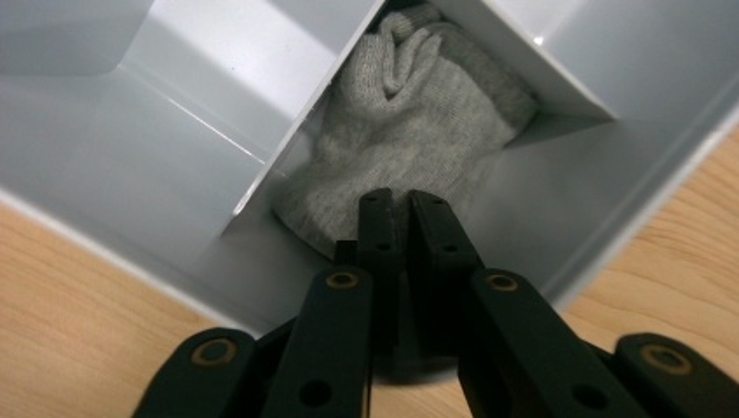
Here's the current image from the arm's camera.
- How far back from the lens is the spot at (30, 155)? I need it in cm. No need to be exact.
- Roughly 7 cm.
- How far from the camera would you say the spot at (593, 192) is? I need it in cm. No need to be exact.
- Roughly 8 cm.
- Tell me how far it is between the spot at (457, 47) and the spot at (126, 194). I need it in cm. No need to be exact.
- Roughly 10 cm.
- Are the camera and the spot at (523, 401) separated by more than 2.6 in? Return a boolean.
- False
